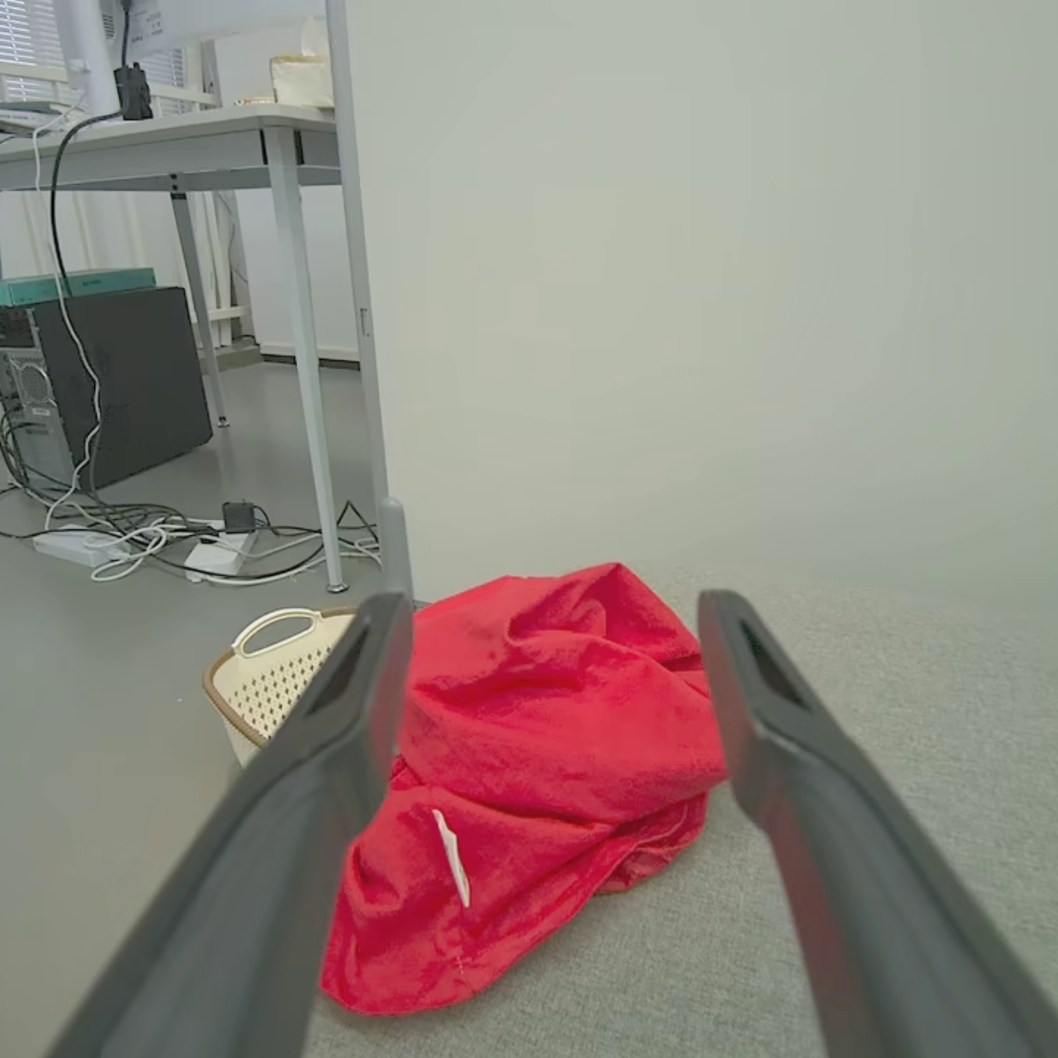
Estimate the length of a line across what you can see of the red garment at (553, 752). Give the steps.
Real span ≈ 18.7 cm
Opposite edges: (485, 987), (607, 566)
Apparent span = √((607 − 485)² + (987 − 566)²) = 438 px
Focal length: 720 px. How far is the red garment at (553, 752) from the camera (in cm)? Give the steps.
Depth = focal length × real span ÷ apparent span = 720 × 18.7 ÷ 438 = 30.7 cm
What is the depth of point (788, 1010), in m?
0.237
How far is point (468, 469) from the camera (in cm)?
99.7
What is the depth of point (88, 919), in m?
0.688
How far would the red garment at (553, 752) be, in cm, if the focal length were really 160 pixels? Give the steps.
Depth = focal length × real span ÷ apparent span = 160 × 18.7 ÷ 438 = 6.8 cm
